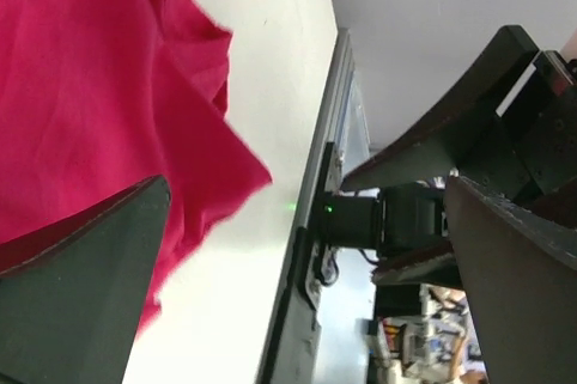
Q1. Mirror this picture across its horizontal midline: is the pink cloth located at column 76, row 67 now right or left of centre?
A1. left

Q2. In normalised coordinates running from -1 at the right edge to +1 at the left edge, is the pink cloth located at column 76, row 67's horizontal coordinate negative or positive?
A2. positive

